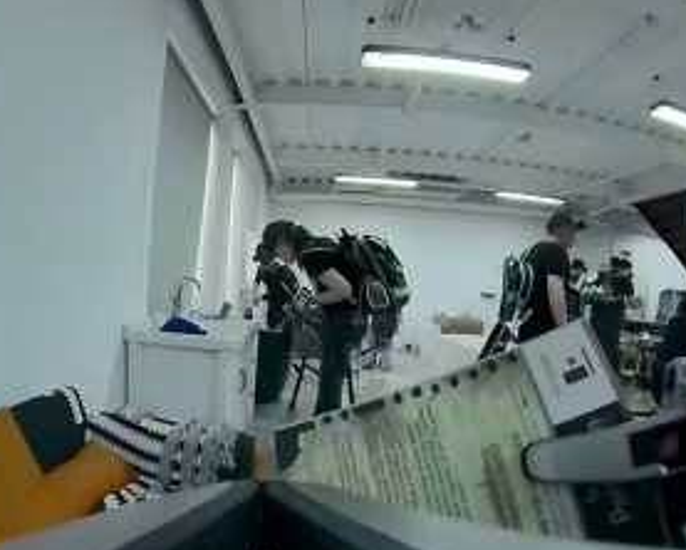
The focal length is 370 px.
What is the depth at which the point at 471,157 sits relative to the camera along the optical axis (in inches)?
195.84

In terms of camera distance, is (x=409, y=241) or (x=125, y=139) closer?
(x=125, y=139)

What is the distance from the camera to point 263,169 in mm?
4807

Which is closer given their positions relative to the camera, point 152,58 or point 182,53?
point 152,58

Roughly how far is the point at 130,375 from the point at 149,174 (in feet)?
3.15

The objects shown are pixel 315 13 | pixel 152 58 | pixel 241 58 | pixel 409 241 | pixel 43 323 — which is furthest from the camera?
pixel 409 241

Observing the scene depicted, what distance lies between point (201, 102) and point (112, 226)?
6.891 ft

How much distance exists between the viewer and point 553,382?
0.23 metres

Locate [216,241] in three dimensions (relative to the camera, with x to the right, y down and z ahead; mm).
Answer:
(-1161, -325, 3339)

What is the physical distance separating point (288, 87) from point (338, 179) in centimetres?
164.9

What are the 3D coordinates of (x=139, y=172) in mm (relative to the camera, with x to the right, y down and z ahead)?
(-894, -485, 1497)

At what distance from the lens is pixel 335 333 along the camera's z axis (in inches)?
73.25

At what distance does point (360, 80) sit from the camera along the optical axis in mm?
3334

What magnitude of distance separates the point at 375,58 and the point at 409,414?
2637 millimetres

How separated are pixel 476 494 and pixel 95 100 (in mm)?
1514

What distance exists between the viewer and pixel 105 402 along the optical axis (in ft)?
3.99

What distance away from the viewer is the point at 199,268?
304.9 cm

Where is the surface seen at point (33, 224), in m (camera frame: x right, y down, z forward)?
(-0.855, -0.161, 0.819)

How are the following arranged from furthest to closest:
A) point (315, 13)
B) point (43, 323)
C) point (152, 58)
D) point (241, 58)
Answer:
point (241, 58)
point (315, 13)
point (152, 58)
point (43, 323)

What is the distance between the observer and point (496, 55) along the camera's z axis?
282.6 centimetres

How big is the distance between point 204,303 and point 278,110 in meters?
2.21

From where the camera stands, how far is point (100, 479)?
79.2 centimetres

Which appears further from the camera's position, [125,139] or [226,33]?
[226,33]
